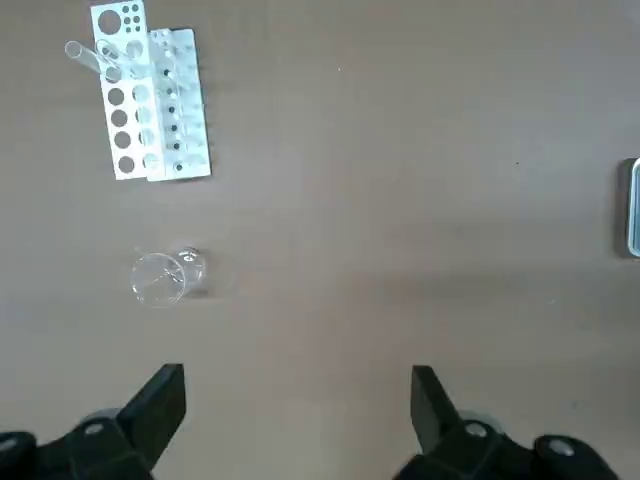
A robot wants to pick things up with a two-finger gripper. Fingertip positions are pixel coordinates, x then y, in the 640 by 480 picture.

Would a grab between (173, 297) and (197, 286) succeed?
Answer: No

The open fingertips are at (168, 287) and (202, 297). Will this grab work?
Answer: Yes

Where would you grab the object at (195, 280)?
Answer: [[175, 280], [205, 294]]

